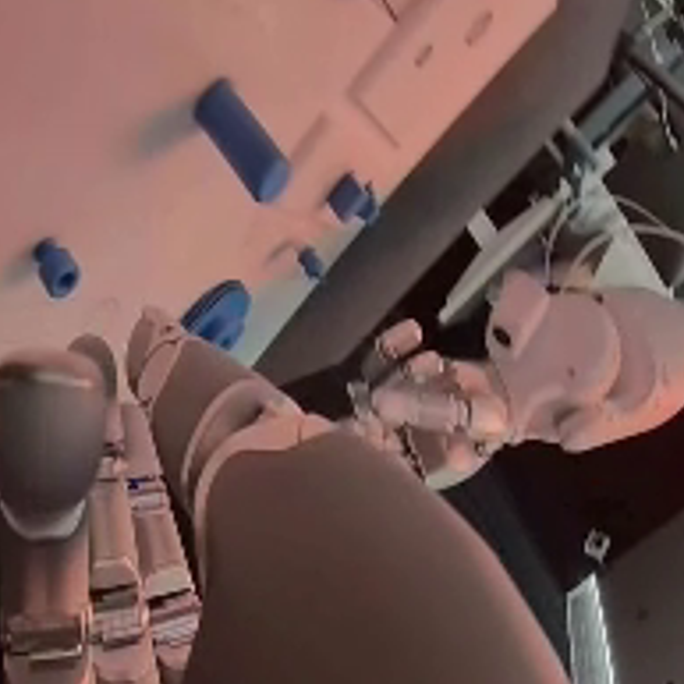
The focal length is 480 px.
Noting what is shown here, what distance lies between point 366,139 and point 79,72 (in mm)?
205

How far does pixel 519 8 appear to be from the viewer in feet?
1.037

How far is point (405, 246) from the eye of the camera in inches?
24.23

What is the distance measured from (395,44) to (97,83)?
0.160 meters

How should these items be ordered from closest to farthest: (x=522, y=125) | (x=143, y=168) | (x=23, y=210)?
1. (x=23, y=210)
2. (x=143, y=168)
3. (x=522, y=125)

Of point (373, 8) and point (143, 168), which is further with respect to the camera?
point (373, 8)

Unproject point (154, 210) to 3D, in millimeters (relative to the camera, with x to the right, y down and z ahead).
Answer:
(-80, -49, 201)

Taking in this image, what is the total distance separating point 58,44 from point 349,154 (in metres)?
0.201

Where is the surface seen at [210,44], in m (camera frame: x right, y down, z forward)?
(-0.043, -0.088, 0.161)

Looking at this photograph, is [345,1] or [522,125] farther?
[522,125]

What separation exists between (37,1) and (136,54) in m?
0.041

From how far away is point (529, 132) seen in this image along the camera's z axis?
62.8 centimetres

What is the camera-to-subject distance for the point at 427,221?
1.971 ft

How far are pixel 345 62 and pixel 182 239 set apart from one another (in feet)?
0.356

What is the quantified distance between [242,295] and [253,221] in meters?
0.052

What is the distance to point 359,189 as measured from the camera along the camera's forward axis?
30.5 cm

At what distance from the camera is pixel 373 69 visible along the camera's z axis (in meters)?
0.249

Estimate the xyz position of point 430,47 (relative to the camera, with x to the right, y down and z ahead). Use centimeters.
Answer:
(5.3, -13.6, 26.5)

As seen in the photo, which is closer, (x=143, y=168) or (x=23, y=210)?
(x=23, y=210)

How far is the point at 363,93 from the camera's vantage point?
257 mm

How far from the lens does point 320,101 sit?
0.242m

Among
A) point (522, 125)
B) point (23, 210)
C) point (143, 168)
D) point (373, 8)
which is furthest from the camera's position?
point (522, 125)

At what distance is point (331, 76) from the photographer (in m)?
0.233
